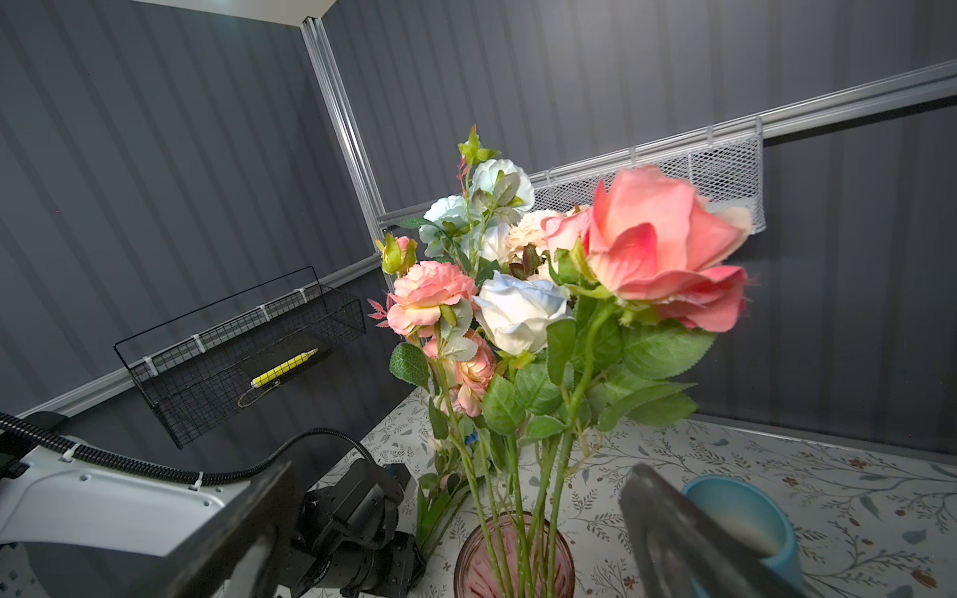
From the viewpoint of this photo, the pale rose at (433, 285) is 24.6 cm away.
From the viewpoint of this photo, the vase is 29.0 cm away.
The arm's lateral step to align the jaws with the vase is 1.3 cm to the right.
The pale rose at (433, 285) is positioned to the gripper's left.
In my own camera frame, to point at the vase I have to go down.
